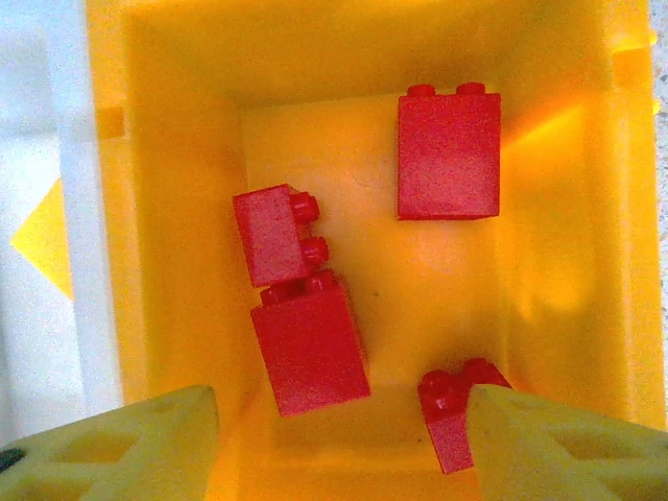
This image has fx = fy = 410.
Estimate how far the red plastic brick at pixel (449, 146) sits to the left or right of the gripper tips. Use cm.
right 3.4 cm
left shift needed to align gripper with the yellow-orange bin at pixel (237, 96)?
yes
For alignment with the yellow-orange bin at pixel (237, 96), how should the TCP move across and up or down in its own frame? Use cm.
left 3.7 cm, up 5.9 cm
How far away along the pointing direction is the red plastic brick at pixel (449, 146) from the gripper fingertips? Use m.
about 0.061 m
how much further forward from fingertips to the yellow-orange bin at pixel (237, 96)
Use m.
about 0.086 m
